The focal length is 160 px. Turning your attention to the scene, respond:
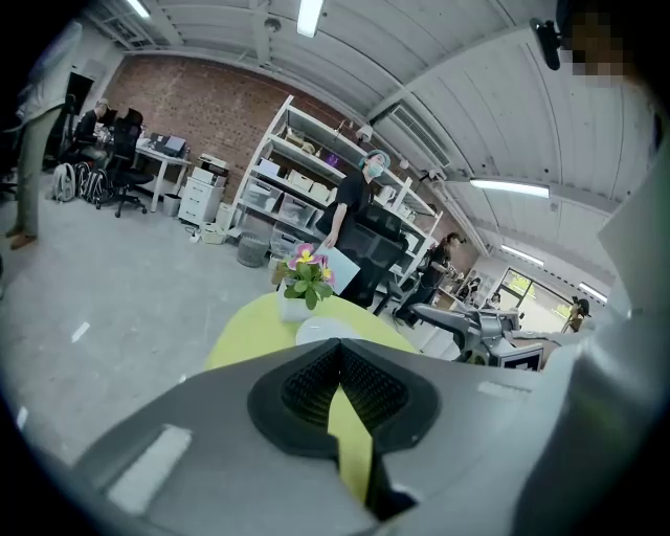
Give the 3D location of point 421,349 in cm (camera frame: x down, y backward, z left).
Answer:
(112.3, -181.7, -111.2)

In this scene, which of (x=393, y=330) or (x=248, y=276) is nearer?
(x=393, y=330)

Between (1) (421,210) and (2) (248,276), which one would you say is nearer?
(2) (248,276)

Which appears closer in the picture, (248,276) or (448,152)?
(248,276)

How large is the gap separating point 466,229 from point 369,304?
14.764 ft

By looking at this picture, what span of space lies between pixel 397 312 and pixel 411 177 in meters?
2.558

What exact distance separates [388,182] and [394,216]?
64.93 inches

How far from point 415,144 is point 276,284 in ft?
9.160

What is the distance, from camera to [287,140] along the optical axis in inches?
61.47

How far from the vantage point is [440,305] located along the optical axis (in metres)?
2.851

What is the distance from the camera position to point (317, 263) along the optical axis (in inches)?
10.13

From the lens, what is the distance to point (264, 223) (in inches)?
88.57

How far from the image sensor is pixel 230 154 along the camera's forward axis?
1763 millimetres

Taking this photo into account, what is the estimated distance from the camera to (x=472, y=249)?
14.244 feet

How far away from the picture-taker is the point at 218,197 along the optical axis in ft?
5.764

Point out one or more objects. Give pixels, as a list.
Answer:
- brick wall [199,98]
- bright window [534,295]

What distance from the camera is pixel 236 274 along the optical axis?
4.440ft

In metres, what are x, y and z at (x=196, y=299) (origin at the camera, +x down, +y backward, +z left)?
(0.239, -0.852, 0.959)
